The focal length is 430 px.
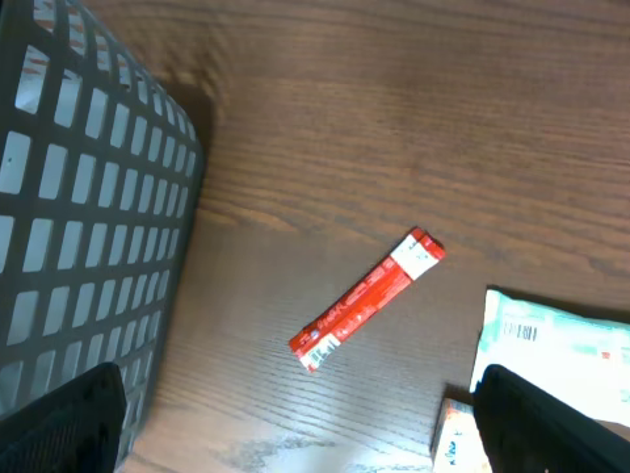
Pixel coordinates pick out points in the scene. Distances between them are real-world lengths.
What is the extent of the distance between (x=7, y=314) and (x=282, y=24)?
34.2 centimetres

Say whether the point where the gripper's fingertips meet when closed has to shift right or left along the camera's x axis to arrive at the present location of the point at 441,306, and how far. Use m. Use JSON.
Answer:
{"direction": "right", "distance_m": 0.114}

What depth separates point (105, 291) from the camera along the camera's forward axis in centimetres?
26.6

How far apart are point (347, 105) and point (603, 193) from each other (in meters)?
0.22

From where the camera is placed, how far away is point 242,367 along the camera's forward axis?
0.40 m

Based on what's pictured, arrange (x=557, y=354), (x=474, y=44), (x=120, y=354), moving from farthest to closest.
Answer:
(x=474, y=44)
(x=557, y=354)
(x=120, y=354)

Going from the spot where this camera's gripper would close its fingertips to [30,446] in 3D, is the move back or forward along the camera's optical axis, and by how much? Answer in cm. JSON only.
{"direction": "back", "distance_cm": 3.1}

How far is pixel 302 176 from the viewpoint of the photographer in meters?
0.40

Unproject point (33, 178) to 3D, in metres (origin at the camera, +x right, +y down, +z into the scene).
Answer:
(-0.128, -0.027, 0.186)

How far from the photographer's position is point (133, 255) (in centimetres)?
29.3

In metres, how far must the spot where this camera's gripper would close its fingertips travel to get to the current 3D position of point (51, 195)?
0.17

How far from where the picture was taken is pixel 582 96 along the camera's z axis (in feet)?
1.17

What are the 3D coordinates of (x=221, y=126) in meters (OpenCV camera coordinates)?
(-0.092, -0.107, 0.413)

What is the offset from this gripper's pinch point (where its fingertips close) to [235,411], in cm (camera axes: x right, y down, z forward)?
(-7.0, 13.2, 30.5)

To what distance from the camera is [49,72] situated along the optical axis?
18.0 centimetres

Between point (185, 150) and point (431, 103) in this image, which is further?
point (431, 103)

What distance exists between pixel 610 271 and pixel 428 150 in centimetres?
17.4

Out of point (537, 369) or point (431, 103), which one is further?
point (431, 103)

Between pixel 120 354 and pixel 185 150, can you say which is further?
pixel 185 150

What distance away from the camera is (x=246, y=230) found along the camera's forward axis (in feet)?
1.33

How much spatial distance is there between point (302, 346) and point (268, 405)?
67mm

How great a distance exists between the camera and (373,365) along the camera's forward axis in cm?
37.9

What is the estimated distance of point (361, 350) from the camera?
0.38m

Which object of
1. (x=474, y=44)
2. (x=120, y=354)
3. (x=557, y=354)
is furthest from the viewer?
(x=474, y=44)

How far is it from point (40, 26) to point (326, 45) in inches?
10.78

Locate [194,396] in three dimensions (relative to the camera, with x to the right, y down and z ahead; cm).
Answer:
(-11.7, 15.5, 40.8)

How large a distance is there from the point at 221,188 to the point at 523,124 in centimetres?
27.4
